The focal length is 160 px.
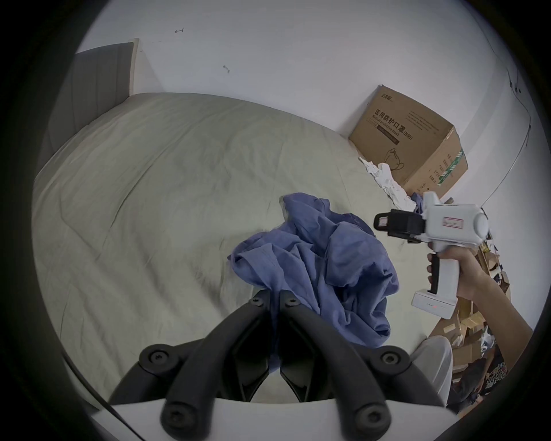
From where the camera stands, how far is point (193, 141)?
0.355 meters

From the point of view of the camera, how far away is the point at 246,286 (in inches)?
8.09

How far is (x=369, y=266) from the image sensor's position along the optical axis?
0.645 ft

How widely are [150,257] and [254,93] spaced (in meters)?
0.967

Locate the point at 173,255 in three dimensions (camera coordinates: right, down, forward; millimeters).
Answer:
(-139, 47, 191)

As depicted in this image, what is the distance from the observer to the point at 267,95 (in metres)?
0.764

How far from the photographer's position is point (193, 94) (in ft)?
2.079

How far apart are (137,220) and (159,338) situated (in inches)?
6.78

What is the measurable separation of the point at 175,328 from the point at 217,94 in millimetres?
1048

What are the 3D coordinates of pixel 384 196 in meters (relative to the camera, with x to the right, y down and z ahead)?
(0.456, -0.103, 0.584)

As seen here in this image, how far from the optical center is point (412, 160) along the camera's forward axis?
0.572 metres

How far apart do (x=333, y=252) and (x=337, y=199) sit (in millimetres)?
230

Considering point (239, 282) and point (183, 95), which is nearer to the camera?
point (239, 282)

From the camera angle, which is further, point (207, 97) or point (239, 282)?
point (207, 97)

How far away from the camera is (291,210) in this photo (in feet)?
0.992

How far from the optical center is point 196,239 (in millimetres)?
217

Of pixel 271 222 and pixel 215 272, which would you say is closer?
pixel 215 272

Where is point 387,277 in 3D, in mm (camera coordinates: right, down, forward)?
(158, 80, 188)

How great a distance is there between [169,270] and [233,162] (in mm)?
267

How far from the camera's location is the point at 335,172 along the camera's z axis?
51.0 centimetres

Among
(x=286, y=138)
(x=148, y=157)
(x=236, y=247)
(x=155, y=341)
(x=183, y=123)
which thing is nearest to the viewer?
(x=155, y=341)

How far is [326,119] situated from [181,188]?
1.036 m

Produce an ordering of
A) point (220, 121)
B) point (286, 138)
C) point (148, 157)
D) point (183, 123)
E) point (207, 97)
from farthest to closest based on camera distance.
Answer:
point (207, 97), point (286, 138), point (220, 121), point (183, 123), point (148, 157)
